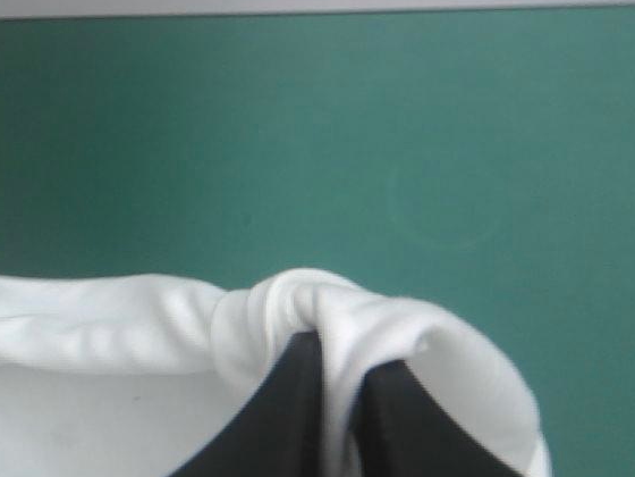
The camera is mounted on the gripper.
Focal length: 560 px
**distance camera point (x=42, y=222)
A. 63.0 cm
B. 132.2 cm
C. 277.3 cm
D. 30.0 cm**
D

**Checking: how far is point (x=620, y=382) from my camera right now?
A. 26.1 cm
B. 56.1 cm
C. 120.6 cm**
A

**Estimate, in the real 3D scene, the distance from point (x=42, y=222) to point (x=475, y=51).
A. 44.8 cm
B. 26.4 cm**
B

